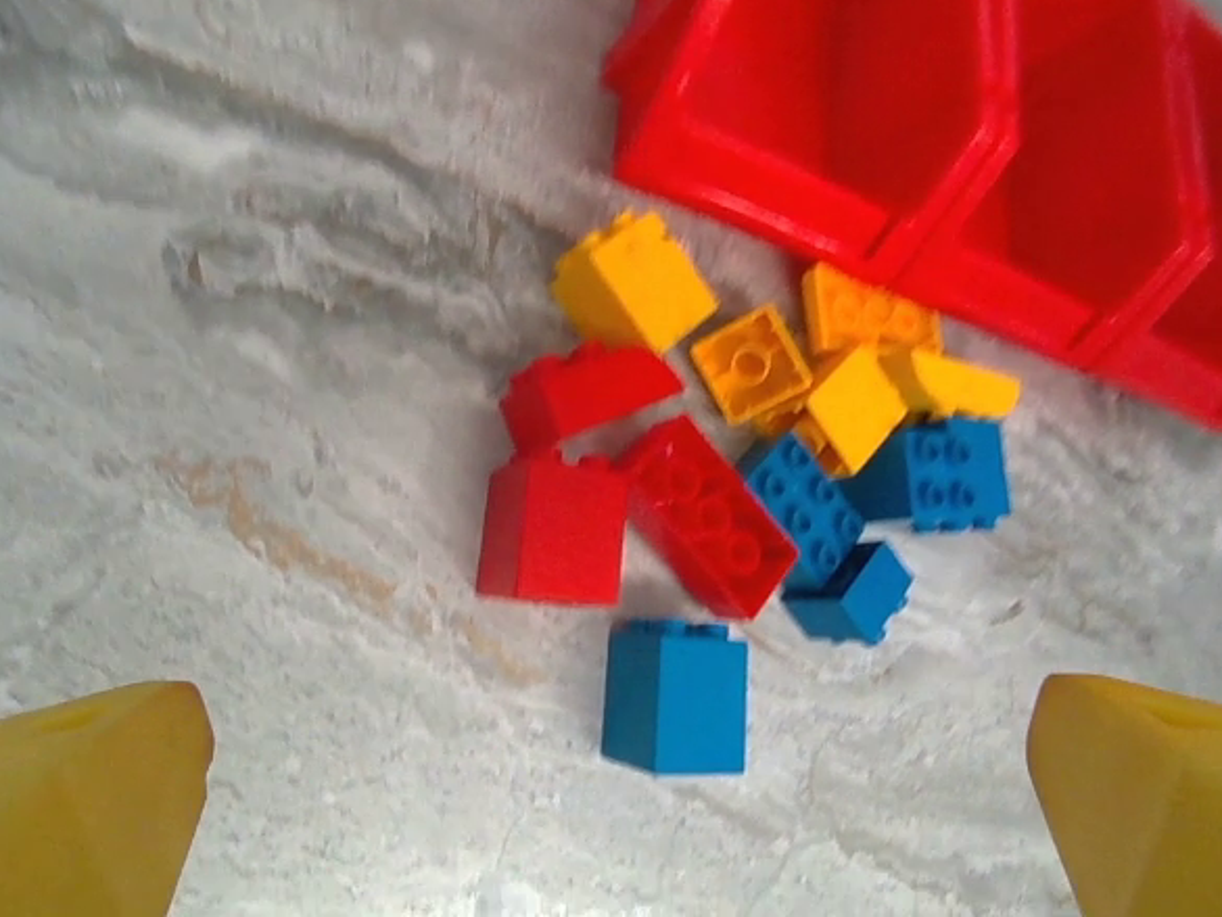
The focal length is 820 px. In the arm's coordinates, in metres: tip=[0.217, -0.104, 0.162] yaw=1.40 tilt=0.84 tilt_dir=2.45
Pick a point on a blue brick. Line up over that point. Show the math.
Blue brick: pixel (673, 698)
Going straight down, the gripper lands at: (345, 668)
Gap right in the picture: about 0.086 m
Gap up in the picture: about -0.010 m
Picture right, in the arm's axes = (cos(yaw), sin(yaw)) = (cos(1.40), sin(1.40)) = (0.170, 0.985)
Picture up, in the arm's axes = (-sin(yaw), cos(yaw)) = (-0.985, 0.170)
Move = gap right * picture right + gap up * picture up = 0.086 * (0.170, 0.985) + (-0.010) * (-0.985, 0.170) = (0.024, 0.083) m
Target = tip + move = (0.217, -0.104) + (0.024, 0.083) = (0.241, -0.021) m
Distance to move = sqrt(0.024^2 + 0.083^2) = 0.086 m
Lined up already (within 0.02 m)? 0.086 >= 0.02, so no
